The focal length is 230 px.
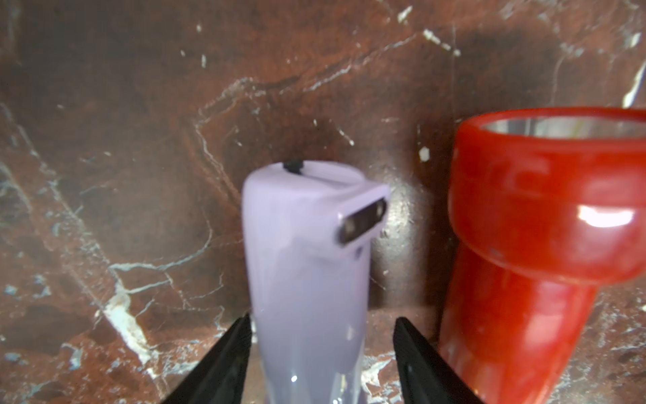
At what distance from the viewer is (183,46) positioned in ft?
0.213

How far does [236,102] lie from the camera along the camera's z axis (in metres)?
0.071

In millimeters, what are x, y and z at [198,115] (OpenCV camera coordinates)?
(-39, -25, 71)

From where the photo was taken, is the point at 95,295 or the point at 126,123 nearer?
the point at 126,123

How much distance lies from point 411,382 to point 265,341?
54 mm

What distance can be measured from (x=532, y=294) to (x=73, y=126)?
14.1cm

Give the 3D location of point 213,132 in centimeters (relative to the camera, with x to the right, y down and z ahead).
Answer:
(-3.5, -2.1, 7.4)

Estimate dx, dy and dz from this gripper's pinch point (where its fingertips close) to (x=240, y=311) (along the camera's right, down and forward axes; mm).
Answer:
(-36, -5, 5)

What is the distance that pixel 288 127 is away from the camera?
7.5cm

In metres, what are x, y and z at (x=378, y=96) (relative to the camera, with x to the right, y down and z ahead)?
(0.018, -0.032, 0.073)

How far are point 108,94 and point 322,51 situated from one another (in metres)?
0.065

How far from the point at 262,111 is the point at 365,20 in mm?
39

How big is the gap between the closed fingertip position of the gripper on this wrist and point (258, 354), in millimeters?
40

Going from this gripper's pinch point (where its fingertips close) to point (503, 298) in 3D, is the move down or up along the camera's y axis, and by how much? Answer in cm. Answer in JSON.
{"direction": "up", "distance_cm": 2.4}

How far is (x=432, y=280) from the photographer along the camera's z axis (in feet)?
0.335

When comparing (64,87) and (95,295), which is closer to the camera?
(64,87)

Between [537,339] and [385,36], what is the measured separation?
0.311 ft

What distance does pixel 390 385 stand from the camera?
12.7 cm

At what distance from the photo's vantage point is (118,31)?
6.3cm

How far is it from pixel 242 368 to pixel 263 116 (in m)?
0.087

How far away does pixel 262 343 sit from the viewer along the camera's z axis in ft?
0.215

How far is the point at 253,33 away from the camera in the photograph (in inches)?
2.56

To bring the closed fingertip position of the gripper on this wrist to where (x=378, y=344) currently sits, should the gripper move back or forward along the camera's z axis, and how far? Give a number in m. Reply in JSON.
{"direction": "forward", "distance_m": 0.019}

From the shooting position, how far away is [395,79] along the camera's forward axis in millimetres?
72
